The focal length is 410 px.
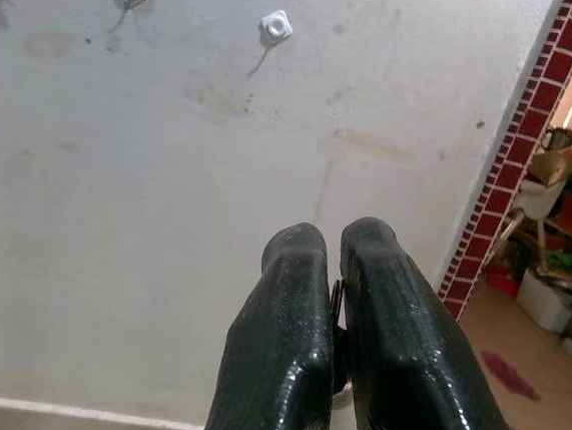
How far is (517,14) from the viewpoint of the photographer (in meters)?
0.703

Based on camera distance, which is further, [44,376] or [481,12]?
[44,376]

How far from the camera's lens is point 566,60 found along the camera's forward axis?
0.695 m

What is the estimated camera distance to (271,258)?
3.18 inches

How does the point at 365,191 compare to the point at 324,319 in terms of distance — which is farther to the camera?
the point at 365,191

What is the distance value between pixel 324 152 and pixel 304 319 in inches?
28.23

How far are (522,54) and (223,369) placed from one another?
860 millimetres

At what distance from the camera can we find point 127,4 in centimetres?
65.5

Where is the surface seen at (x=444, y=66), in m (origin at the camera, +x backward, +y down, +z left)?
(-0.725, -0.268, -0.286)

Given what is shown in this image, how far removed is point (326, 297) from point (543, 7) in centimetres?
86.4

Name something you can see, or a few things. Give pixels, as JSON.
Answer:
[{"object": "thin metal key ring", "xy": [337, 313]}]

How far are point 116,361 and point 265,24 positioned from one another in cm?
73.0

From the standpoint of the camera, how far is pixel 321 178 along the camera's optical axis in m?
0.778

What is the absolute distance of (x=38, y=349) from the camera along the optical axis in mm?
844

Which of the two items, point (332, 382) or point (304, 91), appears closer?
point (332, 382)

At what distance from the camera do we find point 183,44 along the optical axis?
682 mm

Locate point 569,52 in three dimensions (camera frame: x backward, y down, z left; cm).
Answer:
(-69.1, -28.1, -49.1)

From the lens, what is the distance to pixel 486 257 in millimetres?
816
